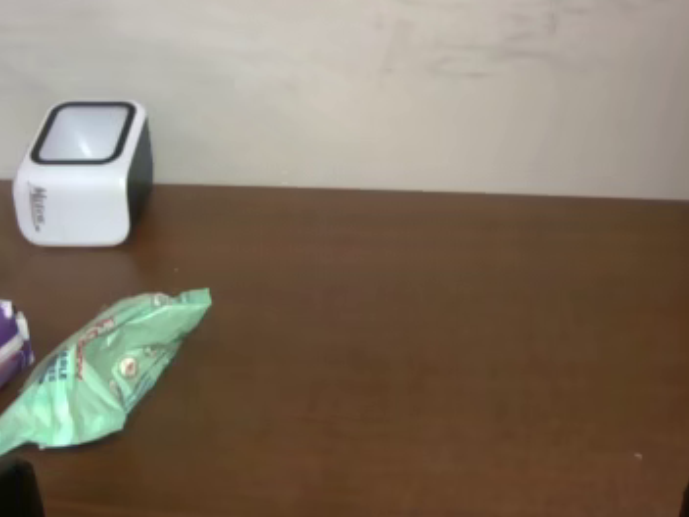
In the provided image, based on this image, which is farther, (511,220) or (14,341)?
(511,220)

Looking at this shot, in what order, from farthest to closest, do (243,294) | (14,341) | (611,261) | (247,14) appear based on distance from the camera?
(247,14)
(611,261)
(243,294)
(14,341)

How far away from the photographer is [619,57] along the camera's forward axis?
0.551 m

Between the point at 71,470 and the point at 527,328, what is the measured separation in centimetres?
28.8

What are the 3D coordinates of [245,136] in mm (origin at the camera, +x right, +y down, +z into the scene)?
(-94, -117, 612)

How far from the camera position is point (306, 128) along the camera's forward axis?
0.604 m

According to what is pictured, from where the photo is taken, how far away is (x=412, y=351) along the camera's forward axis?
40.5cm

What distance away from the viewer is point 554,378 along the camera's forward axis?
381 mm

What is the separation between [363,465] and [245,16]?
0.406m

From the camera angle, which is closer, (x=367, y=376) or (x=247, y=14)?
(x=367, y=376)

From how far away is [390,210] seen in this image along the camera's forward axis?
59.1 cm

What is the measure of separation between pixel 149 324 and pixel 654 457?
0.280 meters

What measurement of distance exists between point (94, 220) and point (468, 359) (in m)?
0.314

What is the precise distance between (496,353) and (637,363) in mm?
88

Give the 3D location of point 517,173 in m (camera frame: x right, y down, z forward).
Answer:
(0.168, -0.082, 0.612)

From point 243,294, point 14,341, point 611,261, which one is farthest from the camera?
point 611,261

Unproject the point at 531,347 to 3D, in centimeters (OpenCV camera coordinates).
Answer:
(12.1, 5.8, 40.9)

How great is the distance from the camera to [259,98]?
1.946ft

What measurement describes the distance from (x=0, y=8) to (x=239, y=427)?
459 millimetres

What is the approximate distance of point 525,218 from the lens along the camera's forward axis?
1.902 ft

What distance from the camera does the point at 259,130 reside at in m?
0.609

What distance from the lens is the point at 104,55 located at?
0.583 meters

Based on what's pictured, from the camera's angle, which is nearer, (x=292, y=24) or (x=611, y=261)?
(x=611, y=261)
